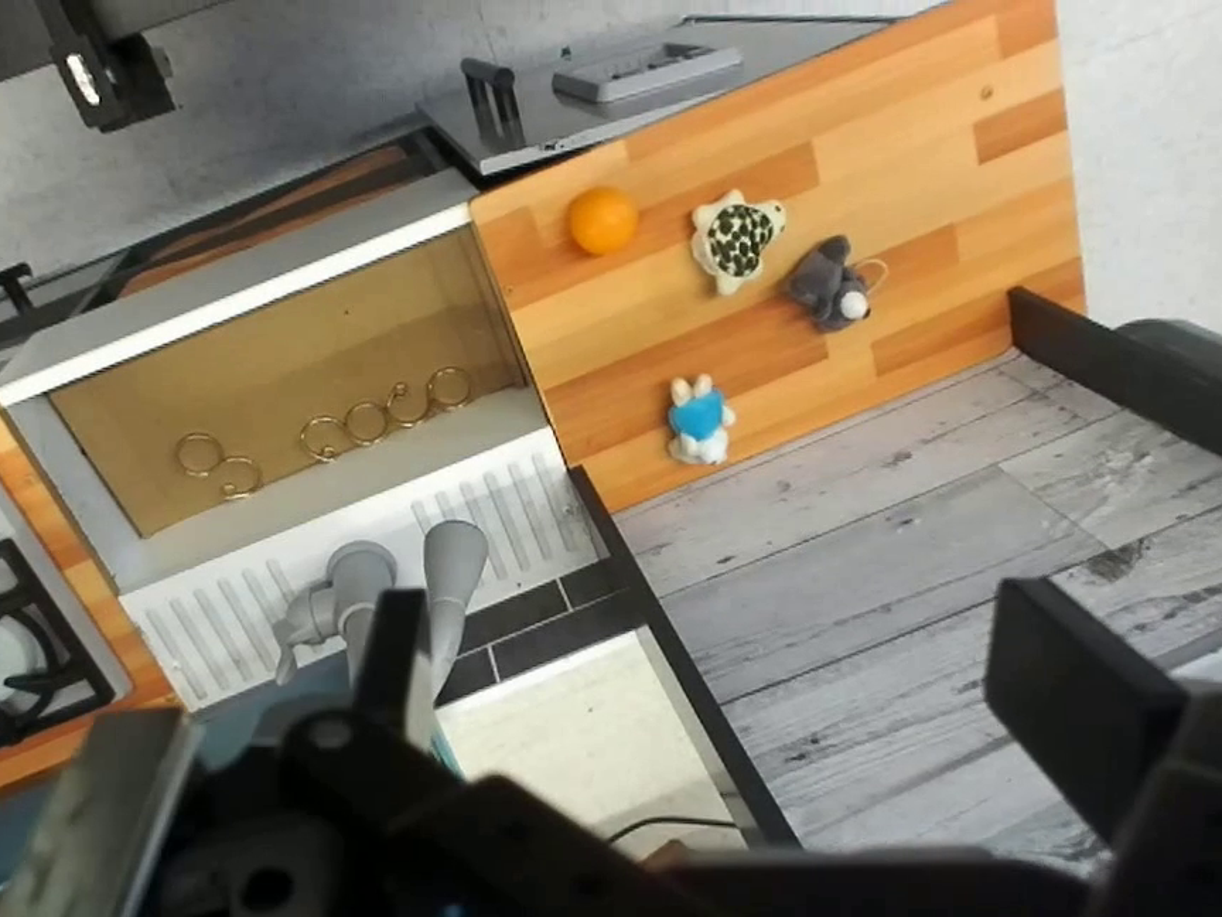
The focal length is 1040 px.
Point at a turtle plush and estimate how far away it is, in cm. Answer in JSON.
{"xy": [737, 224], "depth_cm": 71.4}
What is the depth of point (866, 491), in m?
0.77
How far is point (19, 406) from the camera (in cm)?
72.7
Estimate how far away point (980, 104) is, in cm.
73.2
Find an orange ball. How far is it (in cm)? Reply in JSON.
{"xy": [598, 217], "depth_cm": 67.8}
